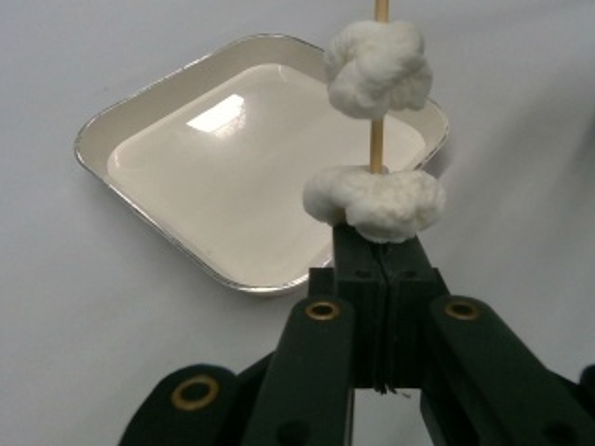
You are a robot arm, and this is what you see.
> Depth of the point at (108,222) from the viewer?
It's roughly 19.8 cm from the lens.
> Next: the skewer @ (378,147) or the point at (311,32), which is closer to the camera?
The skewer @ (378,147) is closer to the camera.
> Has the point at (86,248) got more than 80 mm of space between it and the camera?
yes
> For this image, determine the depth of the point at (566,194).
It's 19.6 cm away.
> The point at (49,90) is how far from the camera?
26.7 cm, roughly.
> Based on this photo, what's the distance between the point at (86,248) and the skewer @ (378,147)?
Close to 14.5 cm.
